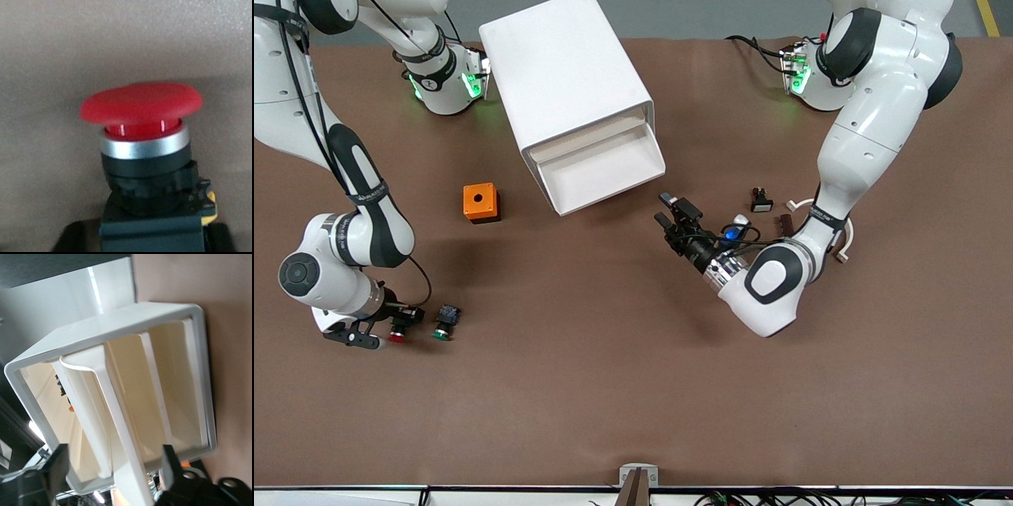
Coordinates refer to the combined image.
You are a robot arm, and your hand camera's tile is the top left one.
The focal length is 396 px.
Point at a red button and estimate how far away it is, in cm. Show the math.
Position in the image: (143, 108)
Endpoints: (81, 116), (200, 106)
Size in pixels = √((200 - 81)² + (116 - 106)²) = 119 px
Actual size ≈ 3.8 cm
Depth = focal length · actual size / size in pixels = 396 · 3.8 / 119 = 12.6 cm
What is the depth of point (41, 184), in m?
0.152
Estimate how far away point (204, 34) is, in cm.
14.3
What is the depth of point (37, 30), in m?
0.143
